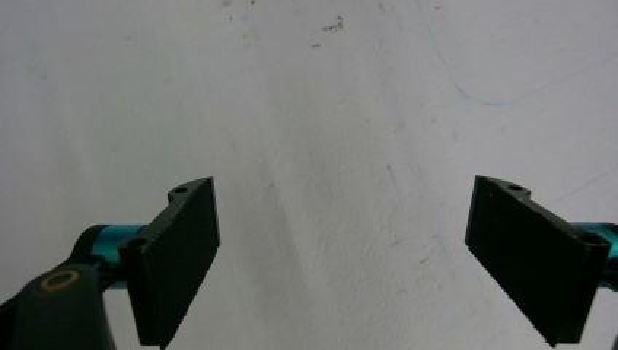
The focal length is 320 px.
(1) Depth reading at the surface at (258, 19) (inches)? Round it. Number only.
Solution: 7
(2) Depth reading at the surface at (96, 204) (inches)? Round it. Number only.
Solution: 6
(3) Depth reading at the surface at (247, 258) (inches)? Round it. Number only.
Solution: 7
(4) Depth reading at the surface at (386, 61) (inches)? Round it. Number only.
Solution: 8
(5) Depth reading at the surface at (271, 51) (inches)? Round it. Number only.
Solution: 7
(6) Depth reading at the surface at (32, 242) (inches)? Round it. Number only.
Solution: 6
